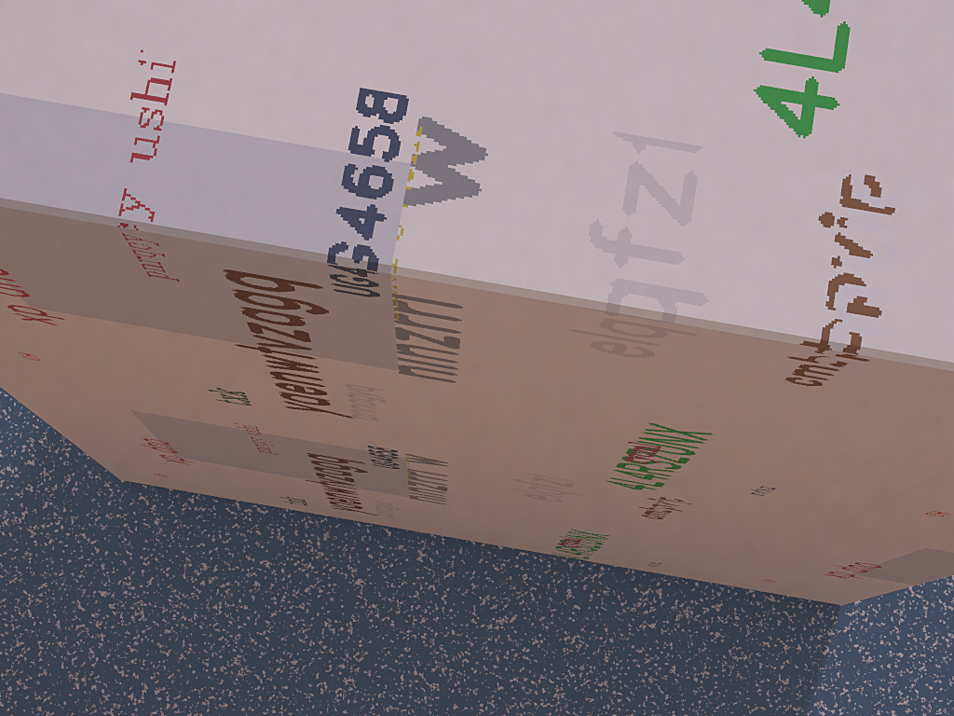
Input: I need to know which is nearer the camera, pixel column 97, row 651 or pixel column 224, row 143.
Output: pixel column 224, row 143
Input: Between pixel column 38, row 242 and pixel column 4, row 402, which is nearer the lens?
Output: pixel column 38, row 242
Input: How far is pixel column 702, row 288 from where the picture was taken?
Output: 206 mm
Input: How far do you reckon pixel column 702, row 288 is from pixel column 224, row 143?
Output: 56 mm
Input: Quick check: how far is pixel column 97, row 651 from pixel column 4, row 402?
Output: 71 mm
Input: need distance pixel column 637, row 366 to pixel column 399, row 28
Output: 53 mm
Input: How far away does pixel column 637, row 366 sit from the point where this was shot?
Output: 233 mm
